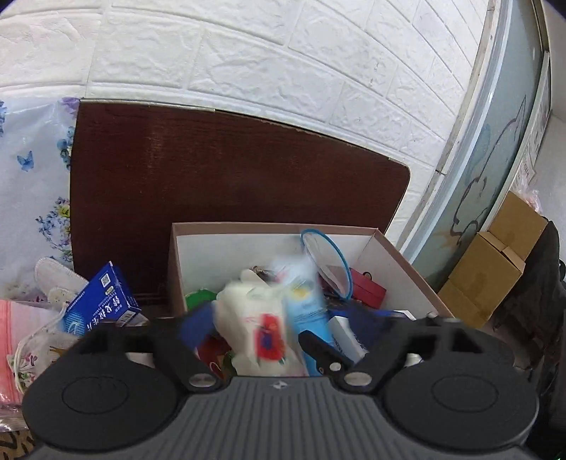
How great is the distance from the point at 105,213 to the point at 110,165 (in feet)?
0.164

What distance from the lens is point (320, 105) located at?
31.2cm

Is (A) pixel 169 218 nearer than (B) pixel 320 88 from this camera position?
Yes

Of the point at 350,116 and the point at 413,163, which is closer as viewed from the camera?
the point at 350,116

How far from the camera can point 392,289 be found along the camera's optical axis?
0.360 metres

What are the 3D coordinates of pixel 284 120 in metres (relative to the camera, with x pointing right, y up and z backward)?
(0.007, 0.146, -0.302)

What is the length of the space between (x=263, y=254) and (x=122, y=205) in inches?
6.93

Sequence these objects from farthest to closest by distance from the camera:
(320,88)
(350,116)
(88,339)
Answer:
1. (350,116)
2. (320,88)
3. (88,339)

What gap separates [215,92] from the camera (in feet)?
0.787

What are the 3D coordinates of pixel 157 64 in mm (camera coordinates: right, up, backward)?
(-116, 167, -190)

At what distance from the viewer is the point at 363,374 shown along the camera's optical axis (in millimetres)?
61

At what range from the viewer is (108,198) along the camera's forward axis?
21.2 cm

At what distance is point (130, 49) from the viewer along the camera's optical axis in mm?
167

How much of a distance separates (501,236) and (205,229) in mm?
1571

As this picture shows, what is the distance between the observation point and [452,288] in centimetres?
109.3

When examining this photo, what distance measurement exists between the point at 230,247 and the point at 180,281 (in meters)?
0.109

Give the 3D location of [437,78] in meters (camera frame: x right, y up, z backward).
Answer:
(0.315, 0.321, -0.378)

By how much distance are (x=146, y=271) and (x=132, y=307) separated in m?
0.093

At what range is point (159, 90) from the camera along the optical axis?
0.683 ft

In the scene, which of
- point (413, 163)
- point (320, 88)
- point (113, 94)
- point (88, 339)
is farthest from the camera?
point (413, 163)

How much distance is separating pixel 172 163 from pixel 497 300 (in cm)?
137.4

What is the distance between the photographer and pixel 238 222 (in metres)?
0.283

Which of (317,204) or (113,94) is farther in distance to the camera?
(317,204)
